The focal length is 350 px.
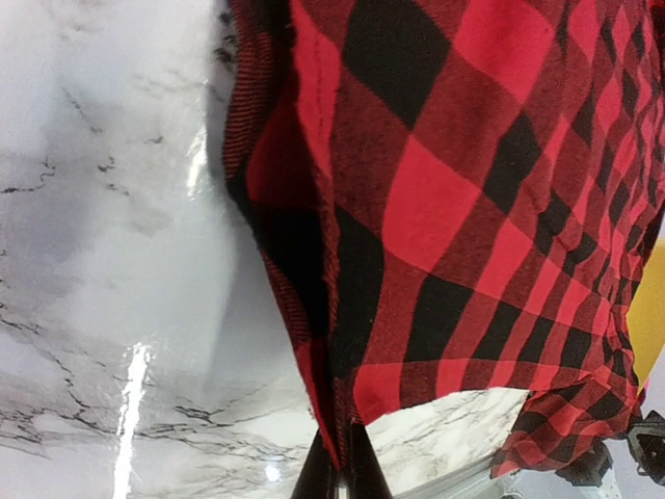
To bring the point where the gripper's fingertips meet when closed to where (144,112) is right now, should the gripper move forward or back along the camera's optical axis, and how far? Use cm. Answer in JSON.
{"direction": "back", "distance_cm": 2.3}

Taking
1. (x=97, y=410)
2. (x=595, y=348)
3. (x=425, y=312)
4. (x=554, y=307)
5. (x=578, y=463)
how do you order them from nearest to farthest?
(x=97, y=410) → (x=425, y=312) → (x=554, y=307) → (x=595, y=348) → (x=578, y=463)

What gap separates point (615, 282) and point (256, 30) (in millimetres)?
465

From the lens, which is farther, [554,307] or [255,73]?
[554,307]

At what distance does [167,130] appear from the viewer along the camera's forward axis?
0.075 meters

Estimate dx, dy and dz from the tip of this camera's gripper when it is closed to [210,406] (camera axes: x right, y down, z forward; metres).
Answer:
(-0.046, 0.000, 0.018)

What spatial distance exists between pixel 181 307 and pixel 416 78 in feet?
0.325

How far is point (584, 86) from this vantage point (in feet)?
0.510

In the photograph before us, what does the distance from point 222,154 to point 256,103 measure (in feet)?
0.051

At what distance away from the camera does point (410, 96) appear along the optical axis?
3.96 inches

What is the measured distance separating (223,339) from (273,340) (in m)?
0.018

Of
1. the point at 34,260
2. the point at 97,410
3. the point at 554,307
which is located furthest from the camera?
the point at 554,307

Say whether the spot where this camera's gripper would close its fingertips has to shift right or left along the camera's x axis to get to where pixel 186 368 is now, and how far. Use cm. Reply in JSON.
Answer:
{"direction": "left", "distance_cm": 4.9}

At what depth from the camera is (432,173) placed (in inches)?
4.59

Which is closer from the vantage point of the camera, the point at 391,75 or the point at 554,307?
the point at 391,75

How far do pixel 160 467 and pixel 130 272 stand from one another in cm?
8.3

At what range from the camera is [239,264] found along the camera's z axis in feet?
0.323

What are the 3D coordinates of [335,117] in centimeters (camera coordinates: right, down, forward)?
(-0.1, -3.8, 9.1)

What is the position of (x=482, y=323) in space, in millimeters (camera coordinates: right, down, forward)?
(80, 38, 183)

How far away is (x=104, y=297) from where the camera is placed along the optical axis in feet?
0.261

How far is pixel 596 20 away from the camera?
0.144m

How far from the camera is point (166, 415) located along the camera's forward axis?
0.335ft

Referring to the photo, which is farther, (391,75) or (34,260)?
(391,75)

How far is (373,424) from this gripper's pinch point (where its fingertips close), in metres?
0.086

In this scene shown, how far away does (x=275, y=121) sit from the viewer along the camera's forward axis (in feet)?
0.268

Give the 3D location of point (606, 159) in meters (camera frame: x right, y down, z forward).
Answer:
(0.214, -0.078, 0.218)

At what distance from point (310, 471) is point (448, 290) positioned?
0.104 m
